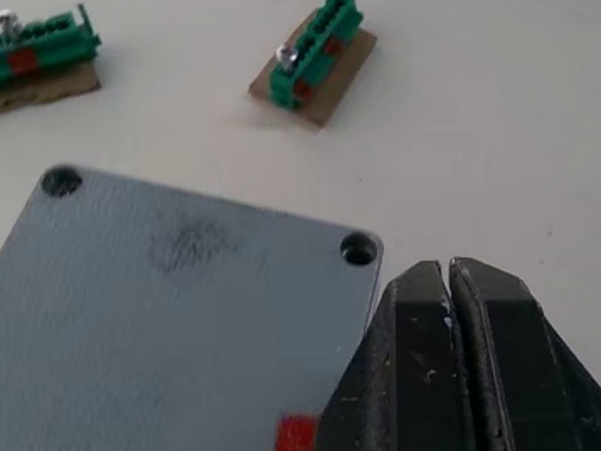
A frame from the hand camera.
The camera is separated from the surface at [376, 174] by 8 inches.
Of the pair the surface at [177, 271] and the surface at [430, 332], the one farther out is the surface at [177, 271].
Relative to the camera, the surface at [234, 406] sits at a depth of 4 inches.
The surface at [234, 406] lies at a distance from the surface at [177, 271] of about 1 inch.
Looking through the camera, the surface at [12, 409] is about 4 inches away.
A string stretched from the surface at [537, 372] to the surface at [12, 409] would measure 3 inches.
